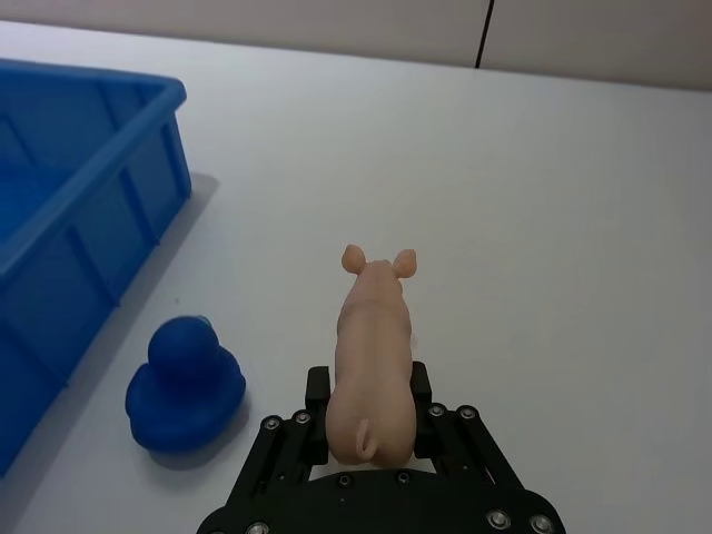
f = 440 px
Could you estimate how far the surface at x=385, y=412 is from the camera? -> 14.0 cm
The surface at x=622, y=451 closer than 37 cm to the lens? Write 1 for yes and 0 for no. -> 1
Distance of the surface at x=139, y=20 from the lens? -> 47.7 cm
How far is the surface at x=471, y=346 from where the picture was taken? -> 22.2 cm
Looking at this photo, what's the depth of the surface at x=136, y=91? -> 25.5 cm
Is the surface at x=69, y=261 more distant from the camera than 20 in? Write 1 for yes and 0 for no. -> 0
